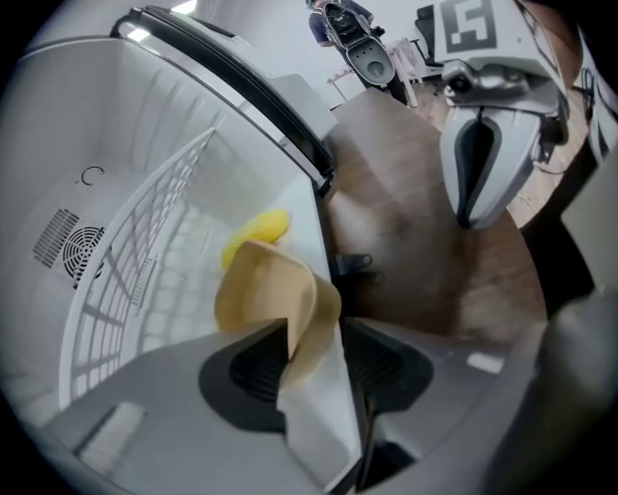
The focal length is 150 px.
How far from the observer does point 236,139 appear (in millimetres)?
191

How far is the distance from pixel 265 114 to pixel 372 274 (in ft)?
0.919

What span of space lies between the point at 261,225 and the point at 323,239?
0.092m

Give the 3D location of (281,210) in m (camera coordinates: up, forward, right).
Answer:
(0.056, 0.223, -0.042)

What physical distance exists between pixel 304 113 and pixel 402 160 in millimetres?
188

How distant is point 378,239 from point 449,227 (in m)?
0.088

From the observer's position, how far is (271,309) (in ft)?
0.562

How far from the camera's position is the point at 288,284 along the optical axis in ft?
0.586

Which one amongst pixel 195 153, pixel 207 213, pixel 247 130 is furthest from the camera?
pixel 207 213

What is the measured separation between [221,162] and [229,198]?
0.076 metres

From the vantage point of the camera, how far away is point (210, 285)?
24.6 cm

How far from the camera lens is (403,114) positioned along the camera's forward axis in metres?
0.237

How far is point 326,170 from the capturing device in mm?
278

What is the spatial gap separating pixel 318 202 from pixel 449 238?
0.193 metres

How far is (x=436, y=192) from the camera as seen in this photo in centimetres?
15.3

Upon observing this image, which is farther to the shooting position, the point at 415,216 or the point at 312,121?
the point at 312,121

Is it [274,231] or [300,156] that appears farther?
[300,156]

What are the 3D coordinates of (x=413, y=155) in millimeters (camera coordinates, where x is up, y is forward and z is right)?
(151, 193, 171)

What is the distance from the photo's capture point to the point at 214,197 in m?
0.265

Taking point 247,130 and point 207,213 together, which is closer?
point 247,130

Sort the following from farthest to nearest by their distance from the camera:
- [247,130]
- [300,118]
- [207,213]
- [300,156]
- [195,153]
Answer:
[207,213]
[300,156]
[300,118]
[247,130]
[195,153]

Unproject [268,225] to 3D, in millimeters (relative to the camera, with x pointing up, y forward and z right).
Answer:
(31, 210, -58)

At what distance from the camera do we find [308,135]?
225 millimetres
